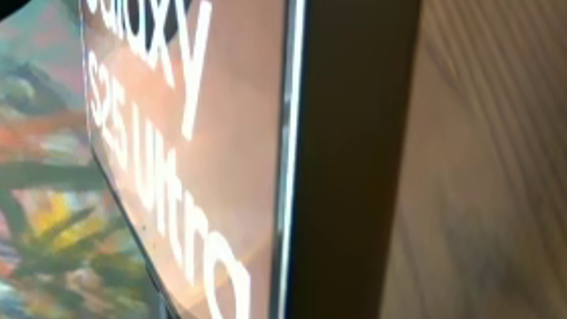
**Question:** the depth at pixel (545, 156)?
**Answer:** The depth is 30.4 cm.

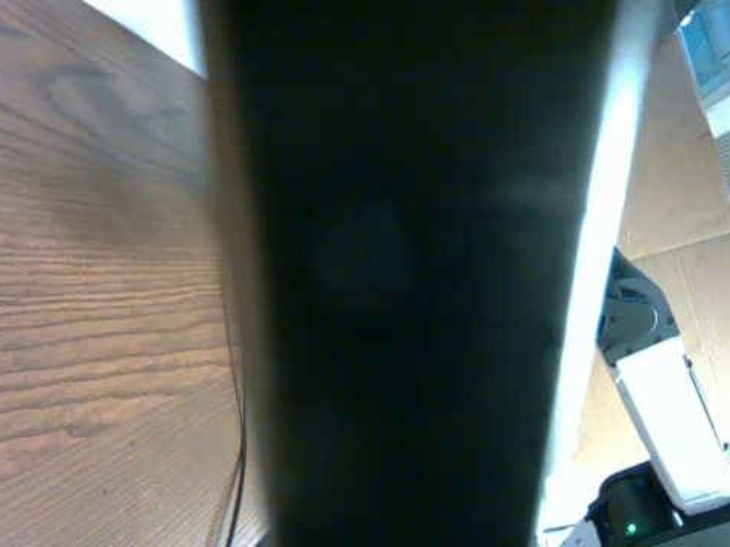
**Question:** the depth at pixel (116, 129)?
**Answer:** The depth is 43.4 cm.

